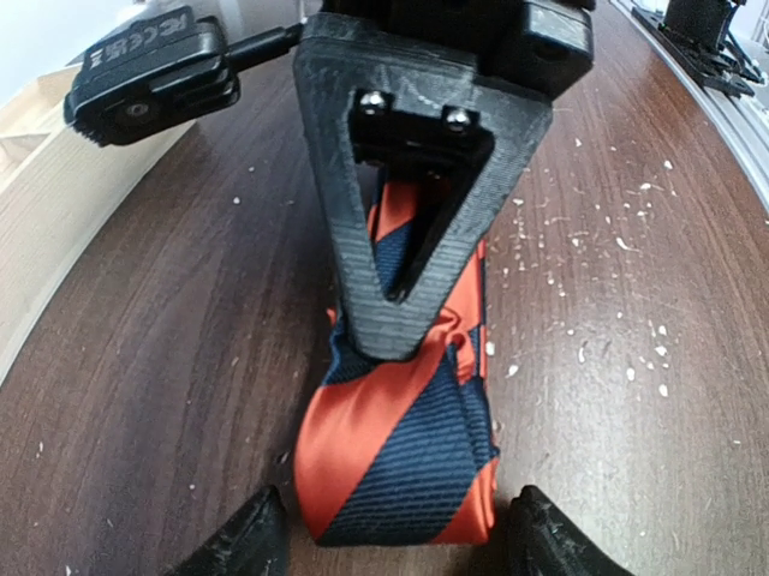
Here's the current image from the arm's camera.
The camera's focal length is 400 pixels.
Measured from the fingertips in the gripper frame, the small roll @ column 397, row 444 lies 1mm left, 30mm up and 6mm back.
